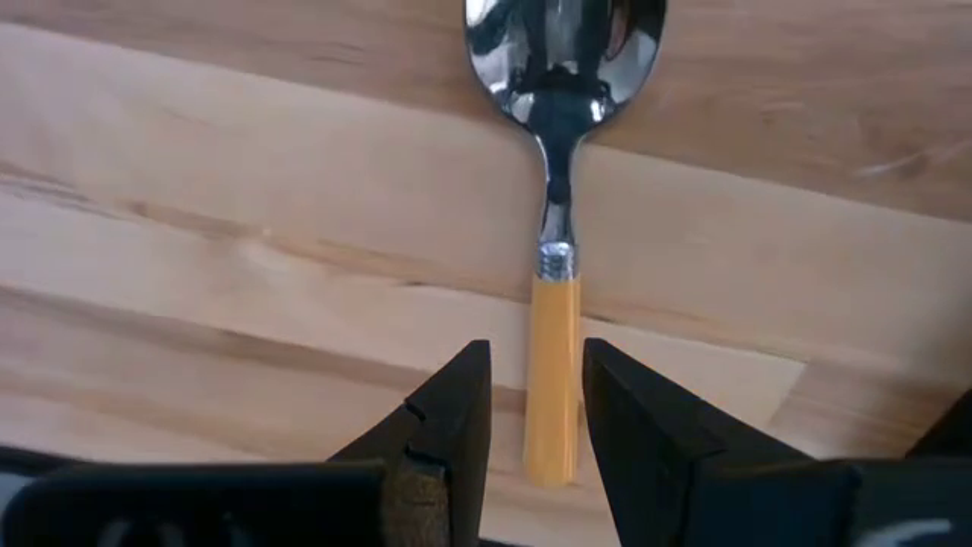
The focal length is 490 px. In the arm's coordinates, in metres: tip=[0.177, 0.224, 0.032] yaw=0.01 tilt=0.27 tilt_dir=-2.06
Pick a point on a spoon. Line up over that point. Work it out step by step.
Spoon: at (555, 228)
Spot straight below the gripper: (545, 261)
Gap right in the image ≈ 0.002 m
Gap up in the image ≈ 0.010 m
Image right, in the arm's axes = (cos(yaw), sin(yaw)) = (cos(0.01), sin(0.01)) = (1.000, 0.010)
Image up, in the arm's axes = (-sin(yaw), cos(yaw)) = (-0.010, 1.000)
Move = gap right × image right + gap up × image up = 0.002 × (1.000, 0.010) + 0.010 × (-0.010, 1.000) = (0.002, 0.010) m
Goal = tip + move = (0.177, 0.224) + (0.002, 0.010) = (0.179, 0.234) m
Length of the move = √(0.002² + 0.010²) = 0.010 m
Lined up to begin with (within 0.02 m)? 0.010 < 0.02, so yes
